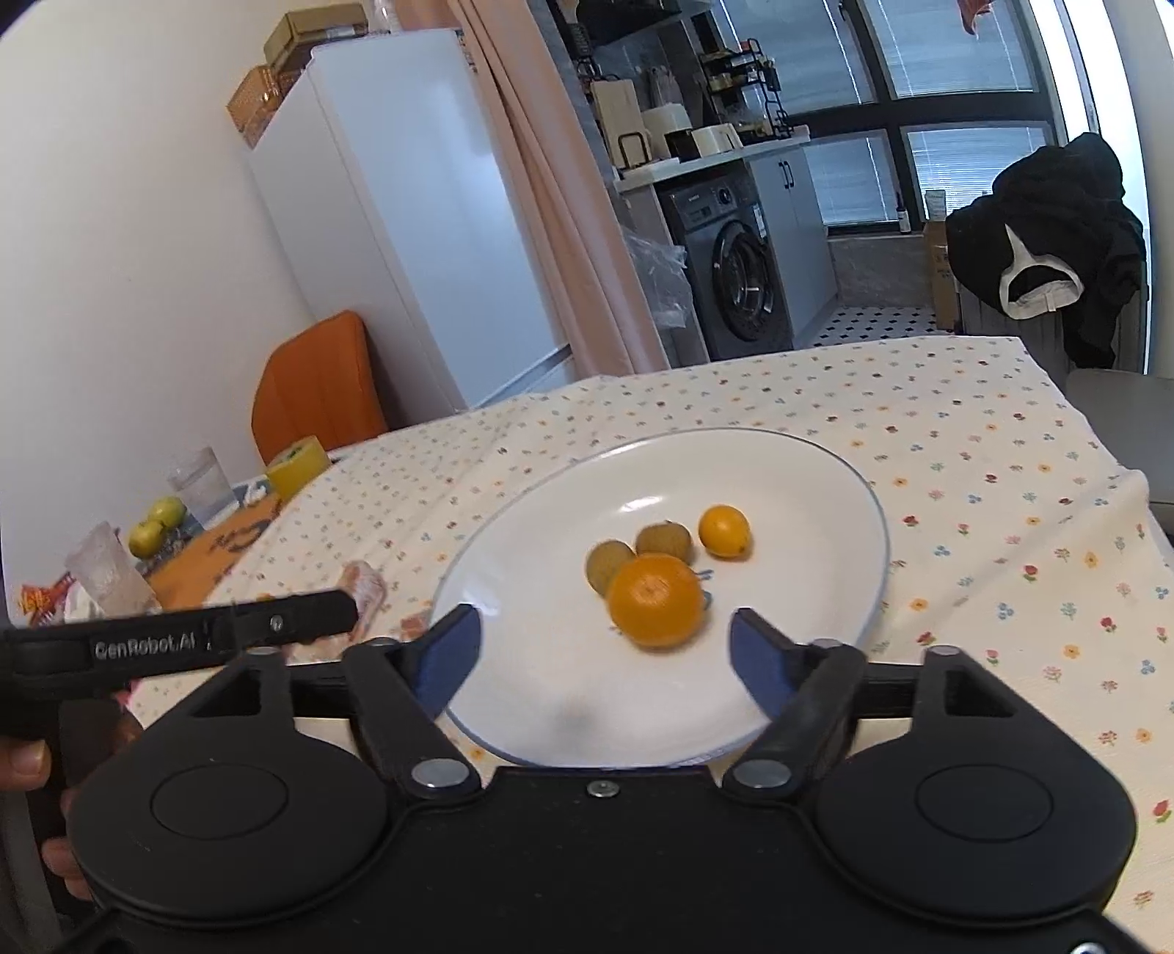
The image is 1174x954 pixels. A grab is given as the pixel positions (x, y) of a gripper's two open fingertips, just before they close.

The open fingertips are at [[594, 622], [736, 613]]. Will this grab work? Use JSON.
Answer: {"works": true}

